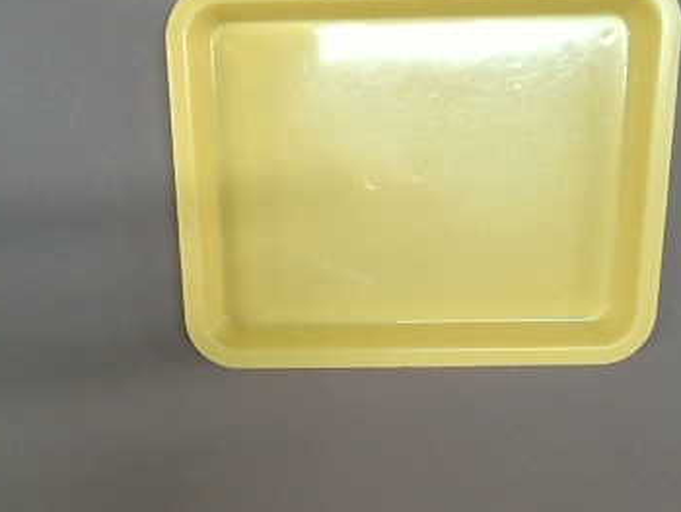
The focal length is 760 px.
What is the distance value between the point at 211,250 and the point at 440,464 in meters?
0.241

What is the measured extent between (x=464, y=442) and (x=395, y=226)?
0.176 m

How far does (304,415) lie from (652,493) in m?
0.278

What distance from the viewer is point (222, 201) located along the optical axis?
0.543 meters

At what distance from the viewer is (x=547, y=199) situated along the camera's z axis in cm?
54.0

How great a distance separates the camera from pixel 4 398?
576mm

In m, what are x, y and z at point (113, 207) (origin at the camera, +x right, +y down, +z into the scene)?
(-0.165, -0.035, 0.544)

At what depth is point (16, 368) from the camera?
22.48 inches

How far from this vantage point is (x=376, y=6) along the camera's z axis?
0.504 metres

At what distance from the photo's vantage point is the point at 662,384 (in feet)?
1.851

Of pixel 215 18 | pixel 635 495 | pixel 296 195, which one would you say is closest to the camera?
pixel 215 18

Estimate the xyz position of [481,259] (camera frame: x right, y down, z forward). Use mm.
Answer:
(102, 3, 550)

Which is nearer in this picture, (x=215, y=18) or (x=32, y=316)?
(x=215, y=18)

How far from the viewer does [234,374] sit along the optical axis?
568mm

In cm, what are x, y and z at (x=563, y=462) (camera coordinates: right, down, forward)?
(17.2, 16.0, 57.8)

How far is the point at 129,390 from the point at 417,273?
0.779ft

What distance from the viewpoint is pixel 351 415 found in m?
0.573

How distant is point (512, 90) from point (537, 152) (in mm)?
47

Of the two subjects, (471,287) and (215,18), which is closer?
(215,18)

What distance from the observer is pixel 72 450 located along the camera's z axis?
0.584m

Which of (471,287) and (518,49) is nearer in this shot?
(518,49)

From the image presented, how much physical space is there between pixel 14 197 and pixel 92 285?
84 mm

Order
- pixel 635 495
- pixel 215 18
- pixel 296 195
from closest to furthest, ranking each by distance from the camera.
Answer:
pixel 215 18 < pixel 296 195 < pixel 635 495
